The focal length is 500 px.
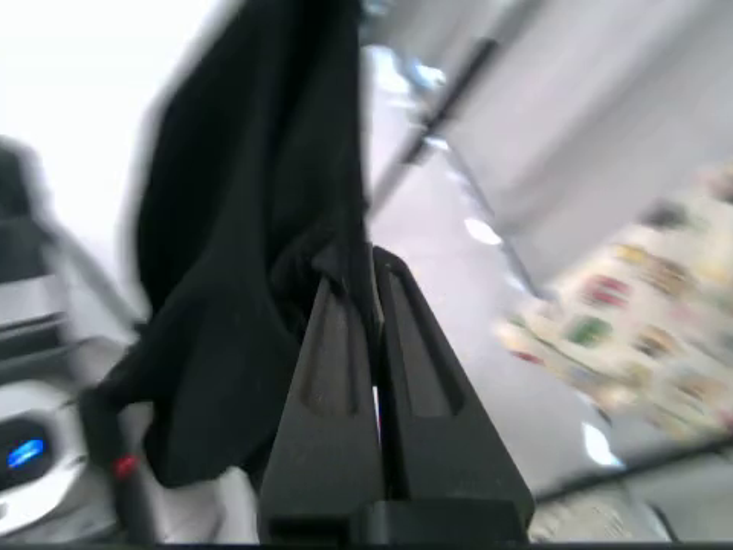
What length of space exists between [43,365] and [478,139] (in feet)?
5.641

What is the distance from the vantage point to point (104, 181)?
1224mm

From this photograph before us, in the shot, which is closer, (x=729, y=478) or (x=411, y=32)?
(x=729, y=478)

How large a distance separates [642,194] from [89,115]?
1579 millimetres

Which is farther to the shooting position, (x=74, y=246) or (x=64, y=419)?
(x=74, y=246)

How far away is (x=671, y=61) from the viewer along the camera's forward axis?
1.356 meters

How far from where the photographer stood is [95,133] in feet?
4.215

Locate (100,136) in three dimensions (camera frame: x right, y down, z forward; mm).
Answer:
(-735, -382, 1287)

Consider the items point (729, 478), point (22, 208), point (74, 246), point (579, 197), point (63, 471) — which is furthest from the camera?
point (579, 197)

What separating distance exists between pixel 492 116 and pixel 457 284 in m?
0.667

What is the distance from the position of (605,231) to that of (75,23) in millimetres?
1761

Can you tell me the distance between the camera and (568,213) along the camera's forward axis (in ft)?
5.461

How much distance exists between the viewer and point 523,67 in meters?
1.711

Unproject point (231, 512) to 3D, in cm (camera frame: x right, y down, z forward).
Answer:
(-26.6, 46.5, 93.9)

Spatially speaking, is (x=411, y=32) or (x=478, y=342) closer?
(x=478, y=342)

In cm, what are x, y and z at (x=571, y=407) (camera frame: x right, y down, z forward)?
(62.8, 40.7, 157.8)

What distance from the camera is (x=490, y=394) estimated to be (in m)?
1.452

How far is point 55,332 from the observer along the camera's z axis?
1.727ft

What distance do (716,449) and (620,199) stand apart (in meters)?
1.046

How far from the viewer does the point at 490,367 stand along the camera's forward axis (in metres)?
1.514

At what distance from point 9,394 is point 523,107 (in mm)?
1698

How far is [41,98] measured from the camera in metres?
1.257

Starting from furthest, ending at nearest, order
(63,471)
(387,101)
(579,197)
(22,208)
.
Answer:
(387,101) → (579,197) → (22,208) → (63,471)
